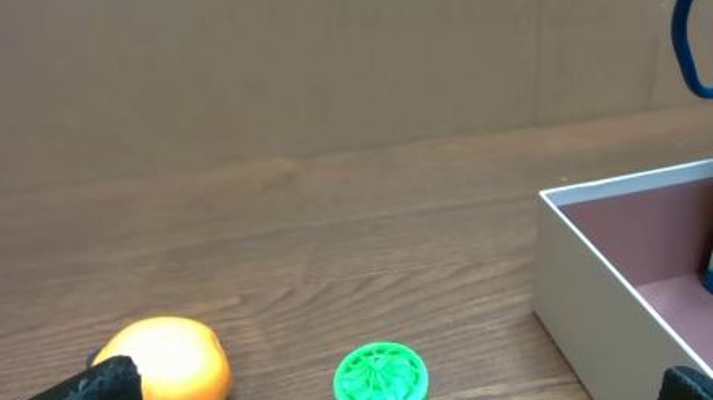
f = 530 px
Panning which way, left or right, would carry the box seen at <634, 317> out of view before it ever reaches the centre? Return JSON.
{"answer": "left"}
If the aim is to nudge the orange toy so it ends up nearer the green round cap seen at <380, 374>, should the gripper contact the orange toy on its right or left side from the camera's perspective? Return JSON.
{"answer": "left"}
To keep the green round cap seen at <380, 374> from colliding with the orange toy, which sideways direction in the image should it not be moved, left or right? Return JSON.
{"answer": "left"}
